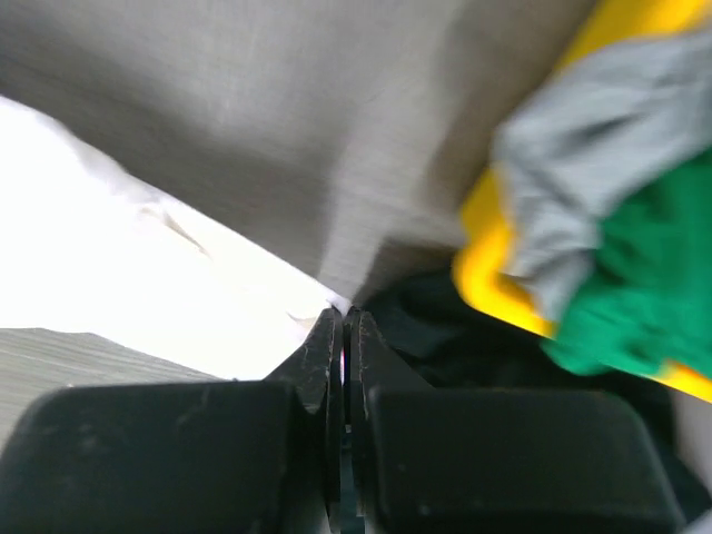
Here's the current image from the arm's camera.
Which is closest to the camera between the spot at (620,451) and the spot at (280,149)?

the spot at (620,451)

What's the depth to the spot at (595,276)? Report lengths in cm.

about 17.5 cm

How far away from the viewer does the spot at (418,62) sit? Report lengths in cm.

about 18.6 cm

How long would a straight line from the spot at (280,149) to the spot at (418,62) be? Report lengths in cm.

about 7.2 cm

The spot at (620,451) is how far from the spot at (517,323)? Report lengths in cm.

about 16.7 cm

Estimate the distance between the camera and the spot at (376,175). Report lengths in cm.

about 21.2 cm

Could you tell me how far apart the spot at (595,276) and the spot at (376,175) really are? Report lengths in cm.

about 10.6 cm

